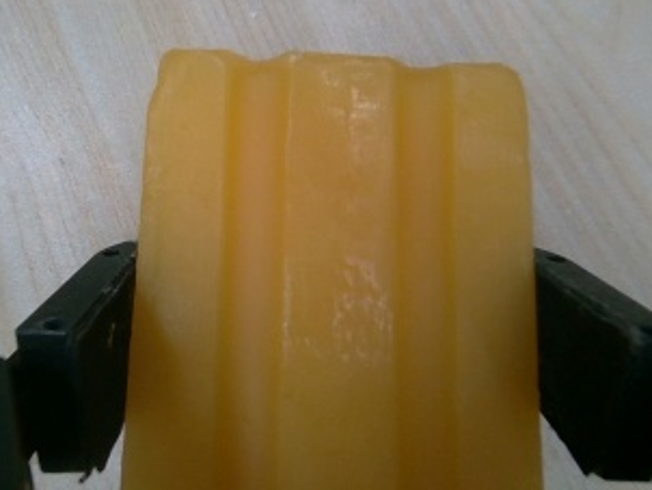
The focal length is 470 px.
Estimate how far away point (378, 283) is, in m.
0.070
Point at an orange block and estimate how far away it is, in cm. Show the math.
Pixel: (333, 359)
Endpoints: (139, 270), (532, 270)
Size in the image = 532 - 139 = 393 px
Actual size: about 6.2 cm
Depth = focal length * actual size / size in the image = 470 * 6.2 / 393 = 7.4 cm
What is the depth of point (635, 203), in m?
0.115
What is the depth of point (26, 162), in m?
0.113
